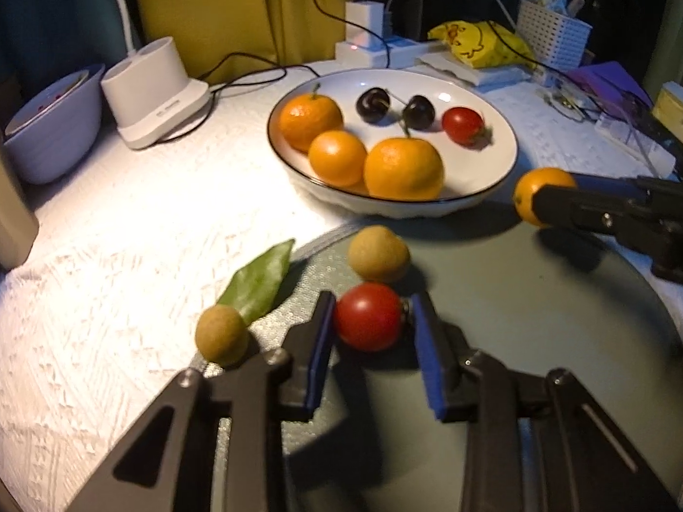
For my depth test, please say which of the tan round fruit at pixel (379, 254) and the worktop at pixel (131, 229) is the farther object.
worktop
how wide would u say the red cherry tomato at pixel (369, 315) is
(Unit: cm) Leave out the unit.
2.6
gripper aperture needed for the tan round fruit at pixel (379, 254) in cm? Leave out the unit.
2.7
What is the depth value of the green leaf at pixel (260, 283) in cm? Leave out the unit.
13.2
What's the distance to the red cherry tomato at pixel (369, 315) from the camera position in cm? Leave out the unit.
10.4
